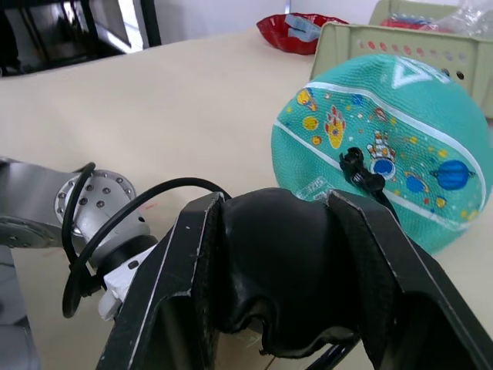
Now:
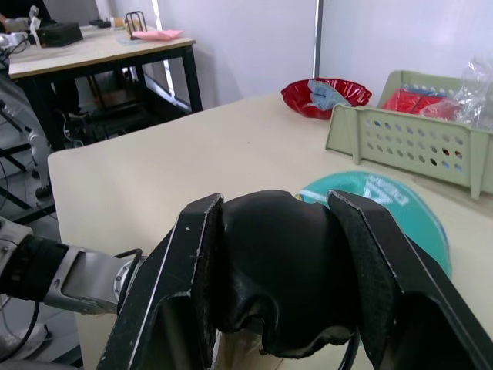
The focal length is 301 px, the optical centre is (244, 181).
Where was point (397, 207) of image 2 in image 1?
[437, 85]
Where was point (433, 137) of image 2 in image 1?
[434, 56]
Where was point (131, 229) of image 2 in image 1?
[82, 160]
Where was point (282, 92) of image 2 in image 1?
[258, 24]
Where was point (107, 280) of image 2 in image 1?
[45, 197]
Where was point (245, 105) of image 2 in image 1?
[215, 40]
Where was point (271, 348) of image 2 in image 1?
on the gripper
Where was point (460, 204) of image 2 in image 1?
hidden
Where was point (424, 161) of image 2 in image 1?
hidden
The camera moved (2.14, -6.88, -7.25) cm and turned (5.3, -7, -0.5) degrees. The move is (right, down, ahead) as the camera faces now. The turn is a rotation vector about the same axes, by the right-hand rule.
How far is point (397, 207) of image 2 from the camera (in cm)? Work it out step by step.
Same point in image 1: (437, 85)
Lens distortion: small
Corrected for the turn = (437, 85) rotated by (-5.3, 7, 0.5) degrees = (488, 110)
Shift in y = 110 - 207 = -97 px
Pixels from centre = 110 - 181 = -71 px
Depth = (focal length * move down - pixels from centre * move ahead) / shift = (301 * (-6.88) - (-71) * (-7.25)) / (-97) = (-2070.88 - 514.75) / (-97) = -2585.63 / (-97) = 26.7 cm
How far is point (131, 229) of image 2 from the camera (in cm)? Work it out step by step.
Same point in image 1: (82, 160)
Lens distortion: small
Corrected for the turn = (82, 160) rotated by (-5.3, 7, 0.5) degrees = (127, 187)
Shift in y = 187 - 229 = -42 px
Pixels from centre = 187 - 181 = 6 px
Depth = (focal length * move down - pixels from centre * move ahead) / shift = (301 * (-6.88) - 6 * (-7.25)) / (-42) = (-2070.88 - (-43.5)) / (-42) = -2027.38 / (-42) = 48.3 cm
